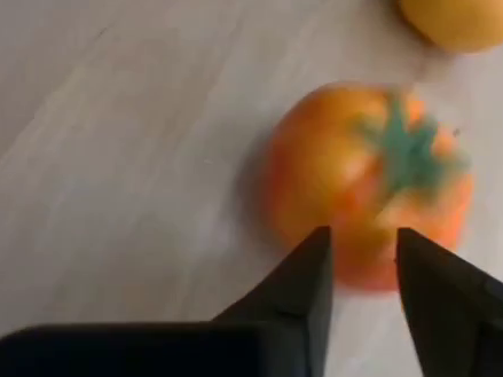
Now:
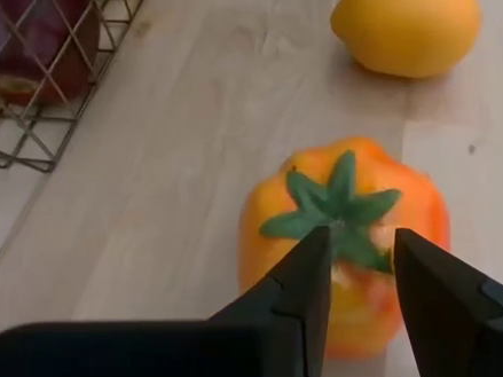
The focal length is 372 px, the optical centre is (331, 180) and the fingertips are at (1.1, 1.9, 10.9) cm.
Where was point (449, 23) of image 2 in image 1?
[501, 17]
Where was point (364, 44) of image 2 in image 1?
out of view
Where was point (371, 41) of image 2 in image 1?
out of view
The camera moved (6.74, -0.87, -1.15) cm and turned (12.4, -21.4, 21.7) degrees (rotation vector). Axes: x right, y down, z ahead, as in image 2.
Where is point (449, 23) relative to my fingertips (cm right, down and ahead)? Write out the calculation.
In image 1: (501, 17)
Lens distortion: small
Corrected for the turn = (501, 17) rotated by (-12.4, 21.4, -21.7) degrees = (603, -6)
Shift in x = 603 - 449 = 154 px
Pixels from centre = 603 - 331 = 272 px
Depth = (focal length * move right - pixels from centre * move ahead) / shift = (372 * 6.74 - 272 * (-1.15)) / 154 = (2507.28 - (-312.8)) / 154 = 2820.08 / 154 = 18.3 cm
Right of the camera = (x - centre x) * depth / focal length = (449 - 331) * 18.3 / 372 = 5.8 cm
Down from the camera = (y - centre y) * depth / focal length = (23 - 180) * 18.3 / 372 = -7.7 cm
From the fingertips = (right, down, depth) - fingertips = (5.8, -7.7, 18.3) - (1.1, 1.9, 10.9) = (4.7, -9.6, 7.4) cm
Would the fingertips close on that exact spot? no
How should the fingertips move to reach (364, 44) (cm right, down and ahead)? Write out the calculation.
In image 1: out of view, so can't triangulate
Depth: about 19.8 cm
Right of the camera = (x - centre x) * depth / focal length = (364 - 331) * 19.8 / 372 = 1.8 cm
Down from the camera = (y - centre y) * depth / focal length = (44 - 180) * 19.8 / 372 = -7.2 cm
From the fingertips = (right, down, depth) - fingertips = (1.8, -7.2, 19.8) - (1.1, 1.9, 10.9) = (0.7, -9.1, 8.9) cm
Would the fingertips close on that exact spot? no
